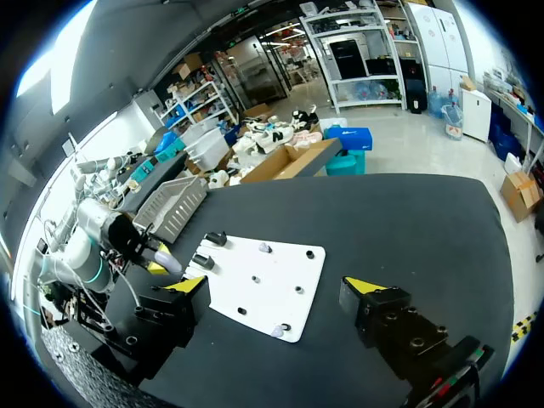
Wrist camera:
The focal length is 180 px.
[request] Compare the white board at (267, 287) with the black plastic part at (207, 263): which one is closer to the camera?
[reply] I'd say the white board.
